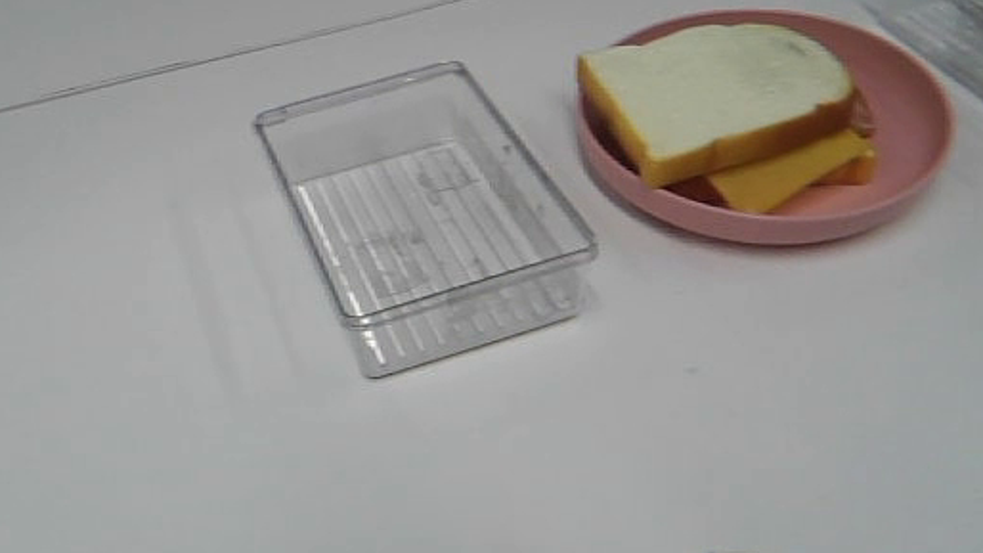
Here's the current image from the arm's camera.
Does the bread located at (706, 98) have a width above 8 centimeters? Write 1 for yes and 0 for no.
1

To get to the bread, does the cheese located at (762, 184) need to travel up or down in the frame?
up

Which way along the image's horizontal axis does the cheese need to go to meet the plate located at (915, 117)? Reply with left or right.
right

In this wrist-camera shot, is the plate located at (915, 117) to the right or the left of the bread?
right

